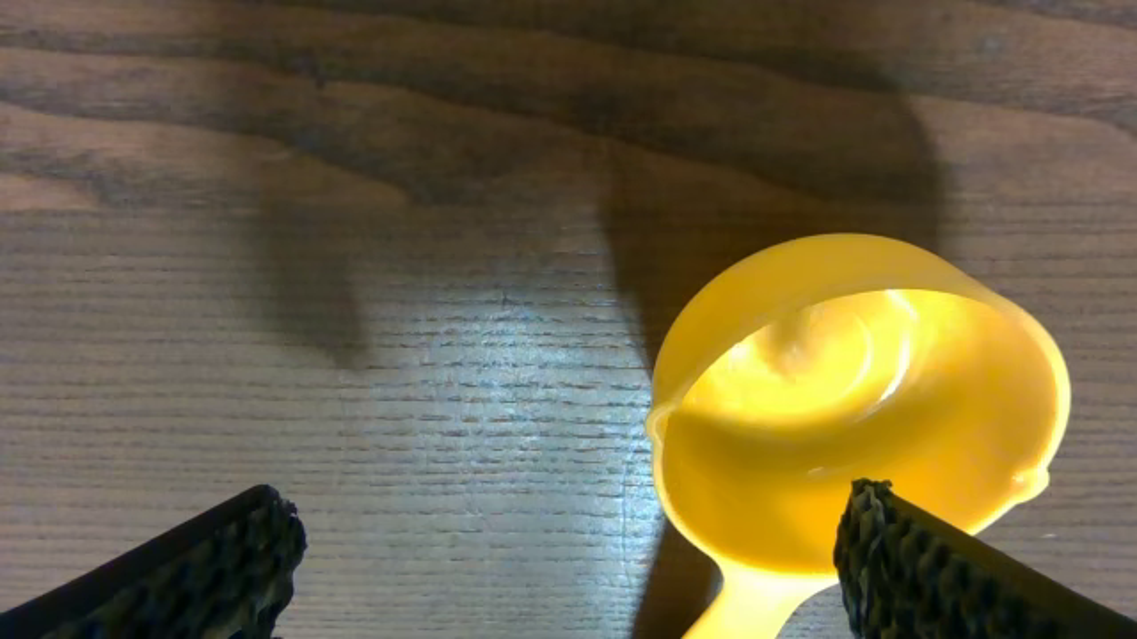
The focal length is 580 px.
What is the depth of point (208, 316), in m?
0.12
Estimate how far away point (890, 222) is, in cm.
11.4
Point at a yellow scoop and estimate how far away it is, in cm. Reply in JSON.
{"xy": [850, 366], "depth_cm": 11.6}
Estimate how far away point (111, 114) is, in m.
0.10
